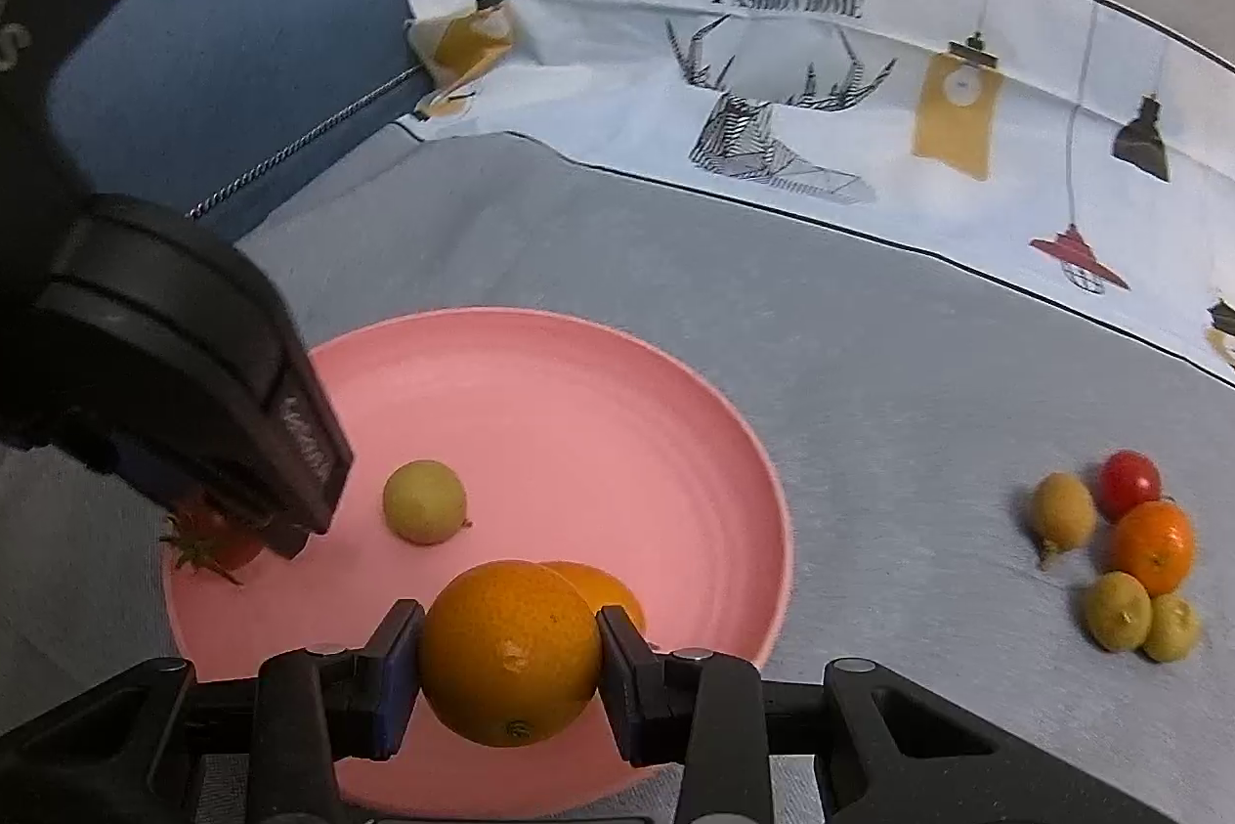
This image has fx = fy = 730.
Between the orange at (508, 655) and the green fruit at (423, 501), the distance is 12 cm.
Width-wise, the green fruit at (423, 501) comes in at 3 cm.
